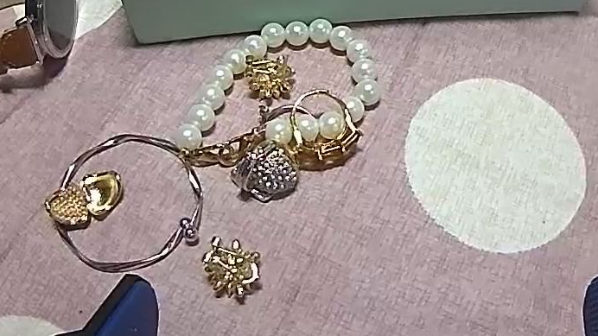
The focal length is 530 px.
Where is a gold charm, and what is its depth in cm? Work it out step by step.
Pixel: (232, 269)
Edge pixels: (202, 261), (259, 276)
Apparent size = sqrt((259 - 202)**2 + (276 - 261)**2) = 59 px
True size ~ 1.8 cm
Distance from the camera = focal length * true size / apparent size = 530 * 1.8 / 59 = 16.2 cm
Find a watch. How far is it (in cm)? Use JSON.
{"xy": [40, 40], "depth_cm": 17.3}
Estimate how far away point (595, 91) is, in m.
0.210
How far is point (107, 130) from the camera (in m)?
0.181
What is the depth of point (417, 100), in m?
0.200
